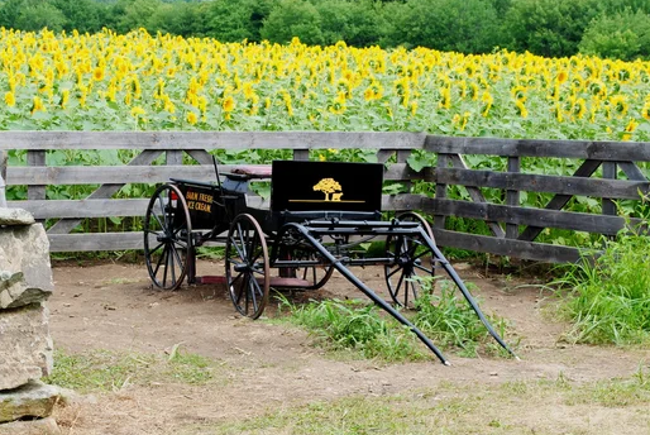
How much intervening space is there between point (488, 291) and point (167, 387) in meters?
4.00

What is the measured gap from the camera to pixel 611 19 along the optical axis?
97.4ft

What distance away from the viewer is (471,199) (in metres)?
11.2

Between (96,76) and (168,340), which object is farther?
(96,76)

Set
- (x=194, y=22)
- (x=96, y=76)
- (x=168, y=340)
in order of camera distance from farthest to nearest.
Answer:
(x=194, y=22), (x=96, y=76), (x=168, y=340)

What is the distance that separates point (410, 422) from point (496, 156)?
5842 millimetres

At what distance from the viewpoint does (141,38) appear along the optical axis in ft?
68.7

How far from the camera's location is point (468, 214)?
10690 millimetres

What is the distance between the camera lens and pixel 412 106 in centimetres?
1218

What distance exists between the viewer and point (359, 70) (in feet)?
51.8

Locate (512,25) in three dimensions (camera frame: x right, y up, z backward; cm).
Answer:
(470, 480, -3058)

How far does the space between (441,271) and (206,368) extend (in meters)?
3.95

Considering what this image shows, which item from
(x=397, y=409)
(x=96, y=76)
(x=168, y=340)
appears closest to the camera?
(x=397, y=409)

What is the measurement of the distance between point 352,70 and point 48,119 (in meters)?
5.84

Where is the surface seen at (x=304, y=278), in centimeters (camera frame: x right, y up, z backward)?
(-16, -46, -911)

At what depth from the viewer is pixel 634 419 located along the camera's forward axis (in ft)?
18.7

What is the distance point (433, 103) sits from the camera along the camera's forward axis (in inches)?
520

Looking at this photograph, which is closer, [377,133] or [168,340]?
[168,340]

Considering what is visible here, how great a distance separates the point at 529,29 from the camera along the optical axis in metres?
30.2

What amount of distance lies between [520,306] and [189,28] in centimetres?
2807

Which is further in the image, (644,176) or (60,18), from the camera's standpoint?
(60,18)

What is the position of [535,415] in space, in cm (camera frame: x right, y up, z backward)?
(99, -93, -575)

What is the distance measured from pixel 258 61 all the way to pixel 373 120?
14.5ft
